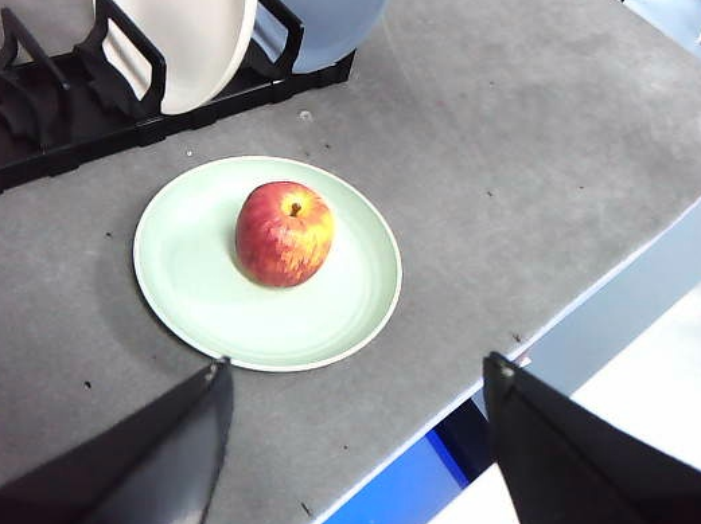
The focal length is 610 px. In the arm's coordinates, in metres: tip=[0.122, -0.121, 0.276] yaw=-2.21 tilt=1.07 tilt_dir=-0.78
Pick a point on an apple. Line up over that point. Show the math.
Apple: at (284, 234)
Where the gripper would land: below the image
Offset right in the image ≈ -0.003 m
Offset up in the image ≈ 0.217 m
Image right, in the arm's axes = (cos(yaw), sin(yaw)) = (cos(-2.21), sin(-2.21)) = (-0.597, -0.803)
Image up, in the arm's axes = (-sin(yaw), cos(yaw)) = (0.803, -0.597)
Move = offset right * image right + offset up * image up = -0.003 * (-0.597, -0.803) + 0.217 * (0.803, -0.597) = (0.176, -0.127) m
Target = tip + move = (0.122, -0.121) + (0.176, -0.127) = (0.298, -0.248) m
Length of the move = sqrt(0.176^2 + (-0.127)^2) = 0.217 m
Lined up before the move (within 0.02 m)? 0.217 >= 0.02, so no
